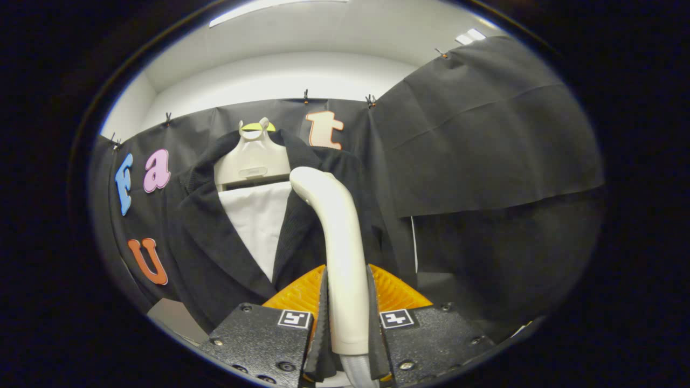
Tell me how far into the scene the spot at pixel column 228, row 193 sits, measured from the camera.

20.7 cm.

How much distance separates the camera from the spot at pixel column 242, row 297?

16.3 cm.

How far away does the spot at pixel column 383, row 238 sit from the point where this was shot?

29.1 cm.

